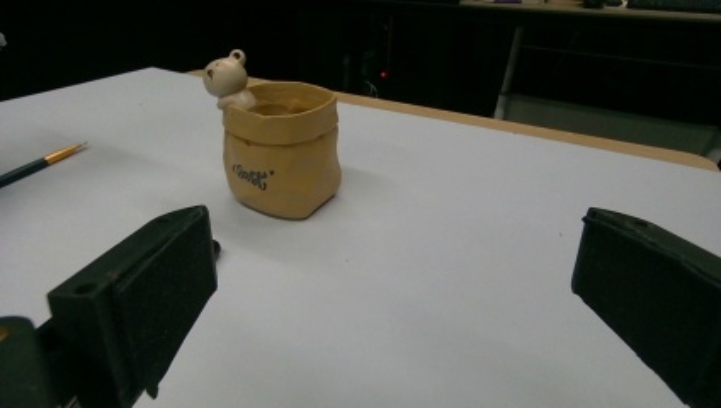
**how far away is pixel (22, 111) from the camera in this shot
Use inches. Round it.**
That's 17 in.

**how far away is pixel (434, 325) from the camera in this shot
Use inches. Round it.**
That's 7 in.

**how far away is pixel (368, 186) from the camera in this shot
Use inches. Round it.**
That's 12 in.

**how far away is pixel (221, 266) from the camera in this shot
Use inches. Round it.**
That's 9 in.

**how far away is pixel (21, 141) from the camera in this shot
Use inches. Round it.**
That's 15 in.

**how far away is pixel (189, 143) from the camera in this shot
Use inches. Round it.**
That's 15 in.

